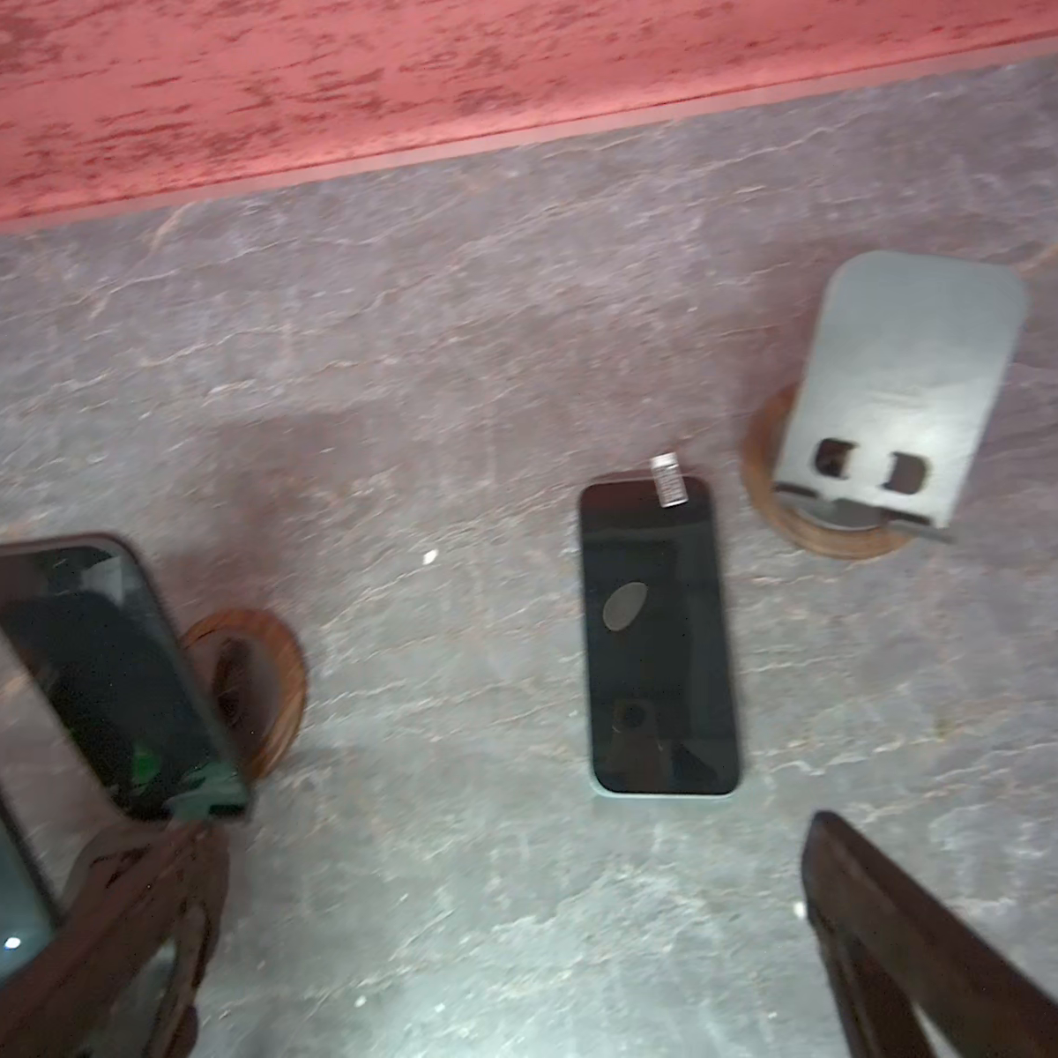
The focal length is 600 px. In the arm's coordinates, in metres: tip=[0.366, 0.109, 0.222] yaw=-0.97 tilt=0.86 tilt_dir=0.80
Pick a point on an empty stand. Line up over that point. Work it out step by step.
Empty stand: at (904, 376)
Going straight down, the gripper lands at: (595, 788)
Gap right in the picture ≈ 0.138 m
Gap up in the picture ≈ 0.145 m
Picture right, in the arm's axes = (cos(yaw), sin(yaw)) = (cos(-0.97), sin(-0.97)) = (0.565, -0.825)
Picture up, in the arm's axes = (-sin(yaw), cos(yaw)) = (0.825, 0.565)
Move = gap right × picture right + gap up × picture up = 0.138 × (0.565, -0.825) + 0.145 × (0.825, 0.565) = (0.198, -0.032) m
Target = tip + move = (0.366, 0.109) + (0.198, -0.032) = (0.564, 0.077) m
Length of the move = √(0.198² + (-0.032)²) = 0.201 m
Lined up already (within 0.02 m)? 0.201 ≥ 0.02, so no
